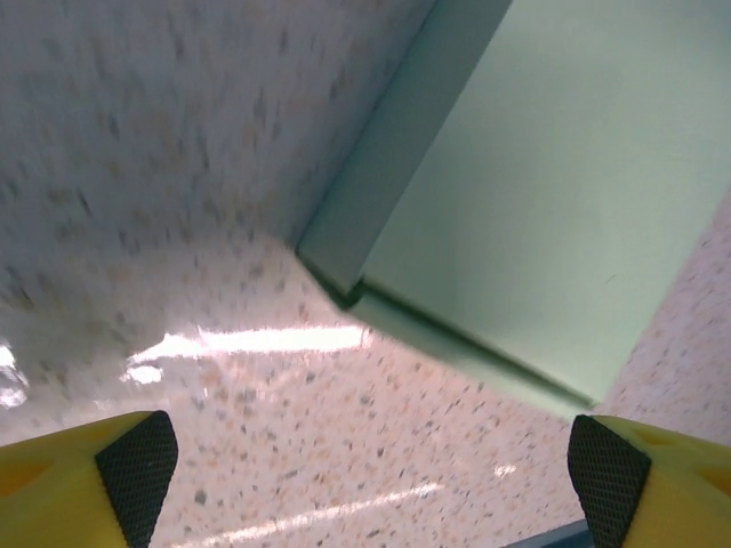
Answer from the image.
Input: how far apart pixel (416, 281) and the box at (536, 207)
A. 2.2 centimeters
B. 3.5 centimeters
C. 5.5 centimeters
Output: B
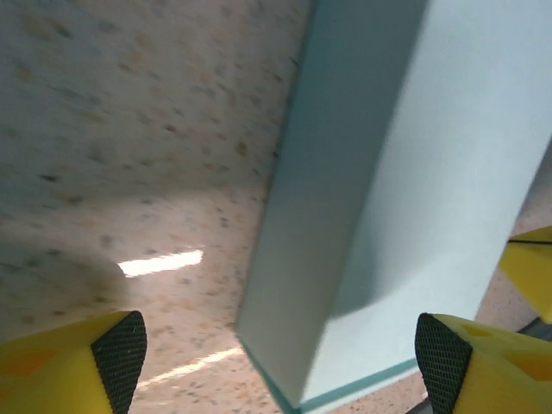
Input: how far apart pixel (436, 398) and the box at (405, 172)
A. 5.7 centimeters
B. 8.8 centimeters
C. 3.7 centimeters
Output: A
